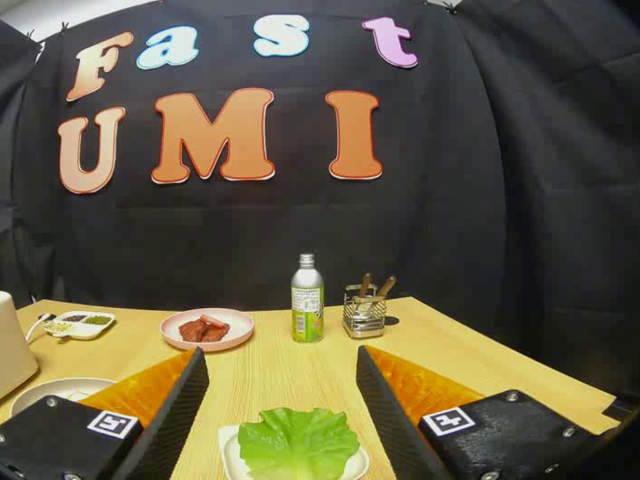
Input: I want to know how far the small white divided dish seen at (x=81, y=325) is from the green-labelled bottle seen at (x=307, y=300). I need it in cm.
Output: 52.4 centimetres.
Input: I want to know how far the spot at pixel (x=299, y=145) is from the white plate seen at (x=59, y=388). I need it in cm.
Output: 85.5 centimetres.
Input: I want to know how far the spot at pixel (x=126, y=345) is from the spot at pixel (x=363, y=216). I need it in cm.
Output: 72.3 centimetres.
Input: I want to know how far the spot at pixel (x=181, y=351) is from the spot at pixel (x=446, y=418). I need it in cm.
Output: 56.1 centimetres.
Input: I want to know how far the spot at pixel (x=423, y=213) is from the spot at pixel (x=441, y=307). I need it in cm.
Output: 35.6 centimetres.
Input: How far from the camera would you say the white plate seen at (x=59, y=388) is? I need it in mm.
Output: 228 millimetres.
